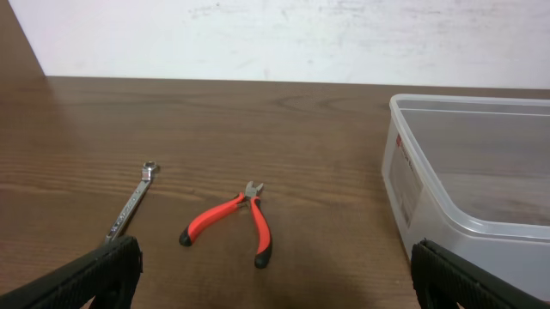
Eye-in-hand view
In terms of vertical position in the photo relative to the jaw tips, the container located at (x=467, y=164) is further up.
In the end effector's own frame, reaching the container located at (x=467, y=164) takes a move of 23.6 cm right, 9.0 cm down and 23.4 cm forward.
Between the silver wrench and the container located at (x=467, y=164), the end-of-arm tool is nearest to the silver wrench.
